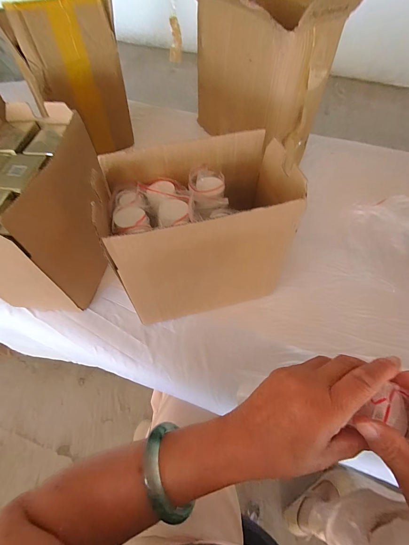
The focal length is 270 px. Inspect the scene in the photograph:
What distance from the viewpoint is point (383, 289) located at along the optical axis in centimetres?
47.7

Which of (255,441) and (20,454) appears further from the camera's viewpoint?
(20,454)

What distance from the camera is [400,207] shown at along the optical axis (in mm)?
568

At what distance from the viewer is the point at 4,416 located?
0.900m

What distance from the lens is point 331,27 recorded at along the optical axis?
0.445 m

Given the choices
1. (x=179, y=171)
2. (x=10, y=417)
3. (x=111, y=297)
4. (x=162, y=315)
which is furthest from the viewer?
(x=10, y=417)

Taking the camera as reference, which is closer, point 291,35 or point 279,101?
point 291,35

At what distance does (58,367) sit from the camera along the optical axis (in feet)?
3.304

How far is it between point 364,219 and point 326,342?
0.294 m

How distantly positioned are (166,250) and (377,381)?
0.225 m

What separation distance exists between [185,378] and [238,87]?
23.70 inches

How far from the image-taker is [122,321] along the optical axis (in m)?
0.454

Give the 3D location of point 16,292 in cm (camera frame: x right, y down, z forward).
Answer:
(-30.3, 3.3, 43.8)

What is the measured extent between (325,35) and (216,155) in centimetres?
30.6

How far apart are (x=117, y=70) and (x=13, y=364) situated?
101.9 centimetres

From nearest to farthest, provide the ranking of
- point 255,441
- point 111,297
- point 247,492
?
point 255,441 < point 111,297 < point 247,492

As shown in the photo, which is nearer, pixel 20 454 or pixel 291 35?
pixel 291 35

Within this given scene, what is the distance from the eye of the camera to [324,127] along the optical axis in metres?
2.383

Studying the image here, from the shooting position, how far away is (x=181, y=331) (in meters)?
0.442

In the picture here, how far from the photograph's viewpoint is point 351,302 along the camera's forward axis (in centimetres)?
46.5

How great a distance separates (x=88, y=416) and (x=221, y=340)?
2.541 ft

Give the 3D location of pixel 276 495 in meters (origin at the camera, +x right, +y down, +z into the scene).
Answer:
(0.215, 0.667, 0.809)

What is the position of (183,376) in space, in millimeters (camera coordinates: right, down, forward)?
(-32, 157, 411)
